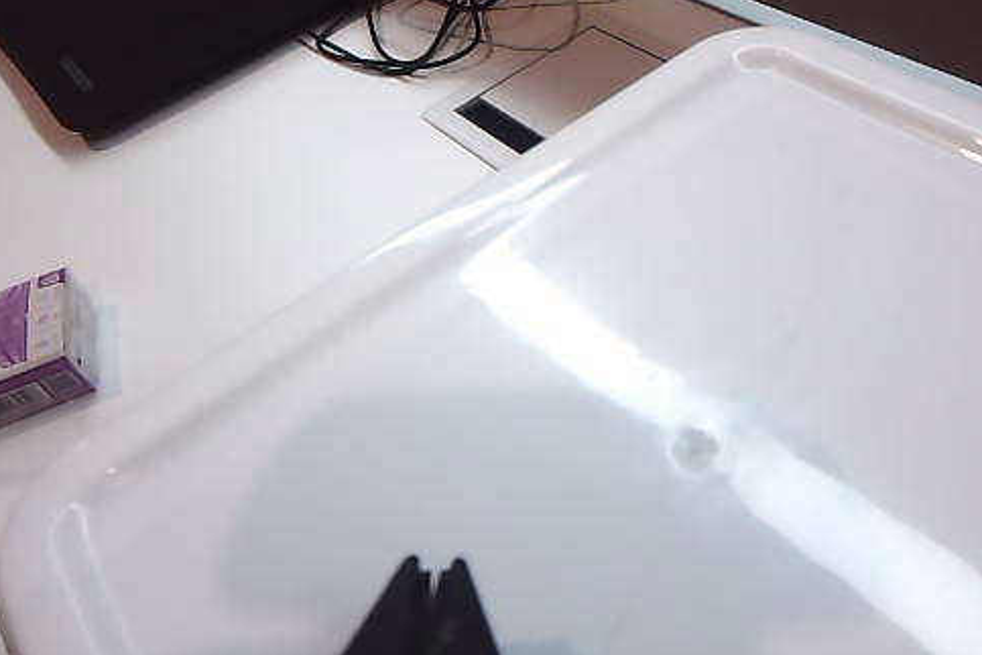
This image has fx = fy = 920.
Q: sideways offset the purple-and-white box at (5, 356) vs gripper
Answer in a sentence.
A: That's 7.6in left.
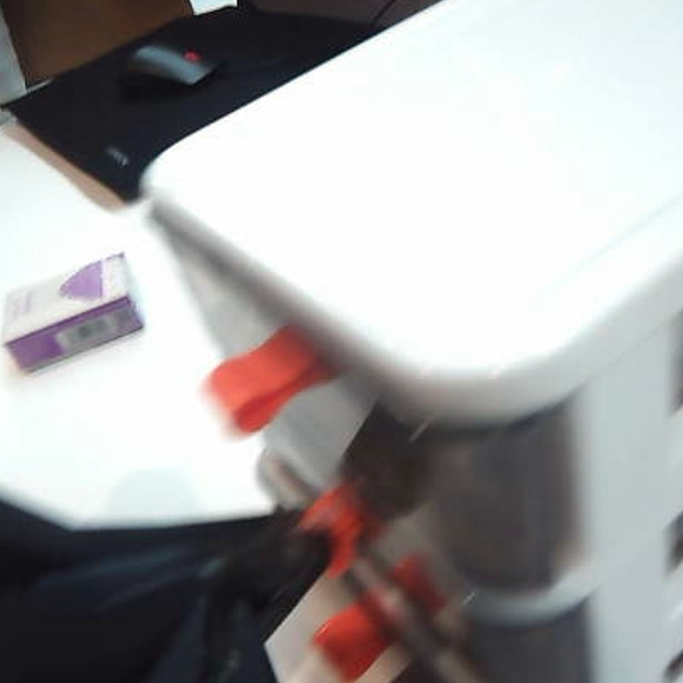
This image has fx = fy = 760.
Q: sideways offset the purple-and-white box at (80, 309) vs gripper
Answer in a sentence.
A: That's 4.6in left.
